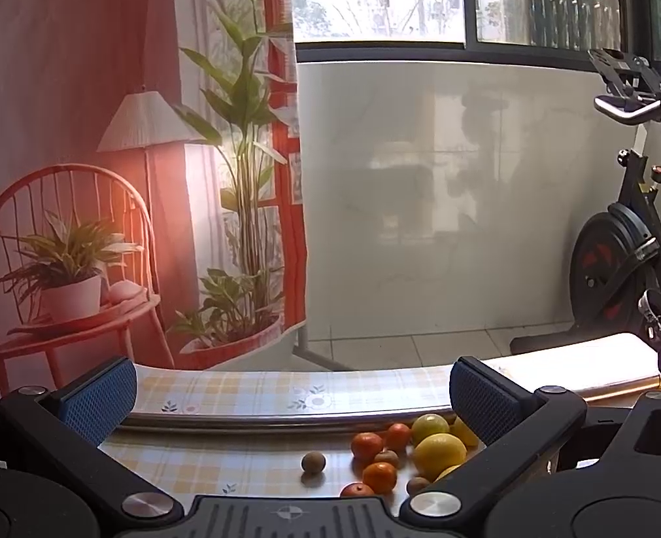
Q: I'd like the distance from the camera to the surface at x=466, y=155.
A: 1.586 m from the camera.
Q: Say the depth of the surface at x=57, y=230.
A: 0.884 m from the camera.
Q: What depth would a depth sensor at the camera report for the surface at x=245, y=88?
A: Around 1.163 m.
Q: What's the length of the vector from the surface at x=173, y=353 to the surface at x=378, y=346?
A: Roughly 0.815 m.
